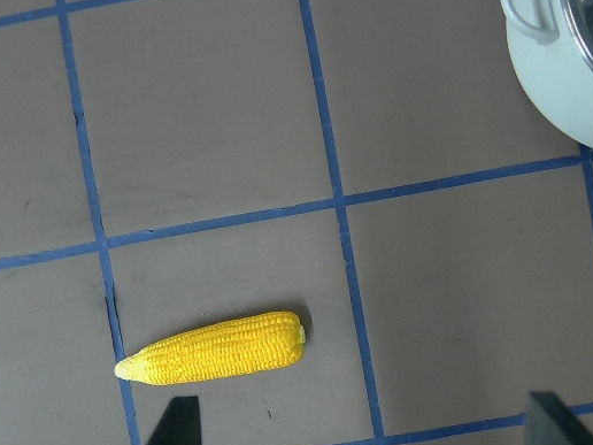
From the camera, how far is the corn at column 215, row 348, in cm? 48.6 centimetres.
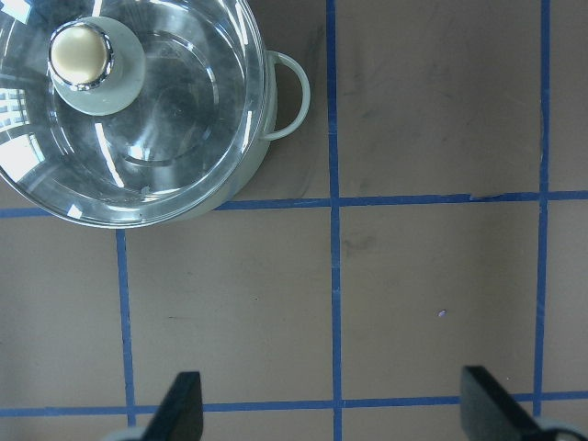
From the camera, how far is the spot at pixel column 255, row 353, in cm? 49.5 centimetres.
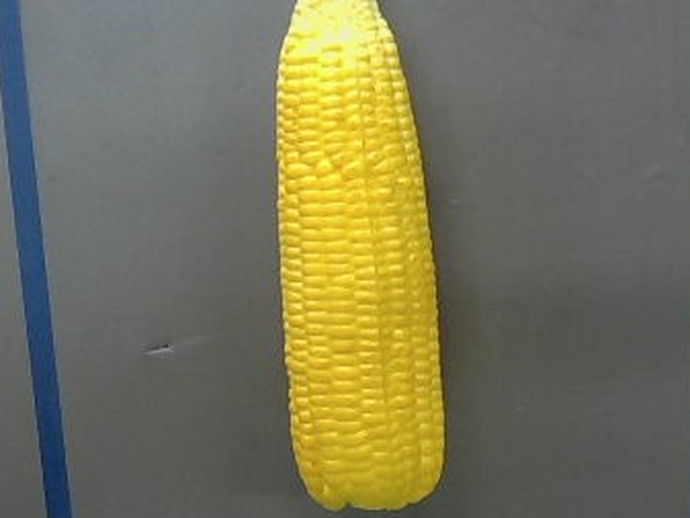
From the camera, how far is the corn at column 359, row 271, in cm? 28.8 centimetres.
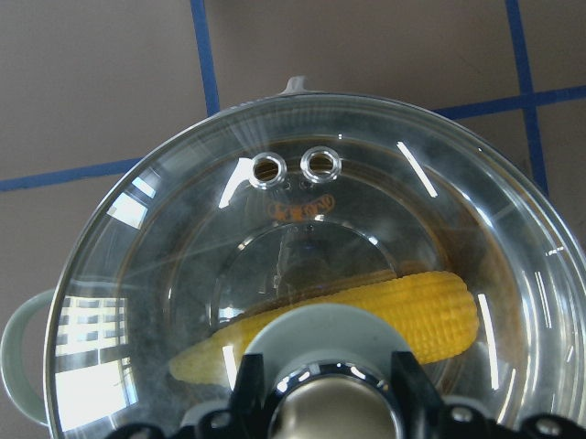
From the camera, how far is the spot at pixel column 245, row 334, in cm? 24.7 centimetres.
